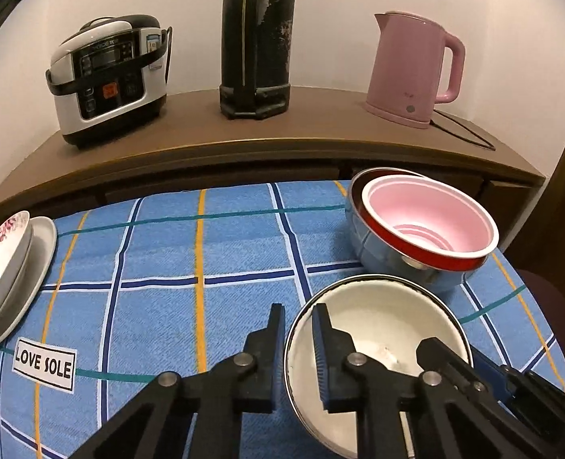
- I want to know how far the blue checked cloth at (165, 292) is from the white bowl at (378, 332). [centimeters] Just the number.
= 15.8
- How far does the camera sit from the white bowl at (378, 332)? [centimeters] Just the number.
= 14.3
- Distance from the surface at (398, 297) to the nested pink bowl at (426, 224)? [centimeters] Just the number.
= 11.1
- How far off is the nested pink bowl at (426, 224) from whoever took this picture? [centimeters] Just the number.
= 21.0
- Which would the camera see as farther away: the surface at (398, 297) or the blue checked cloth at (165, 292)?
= blue checked cloth at (165, 292)
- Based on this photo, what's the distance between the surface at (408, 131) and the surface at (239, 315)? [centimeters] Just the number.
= 39.8
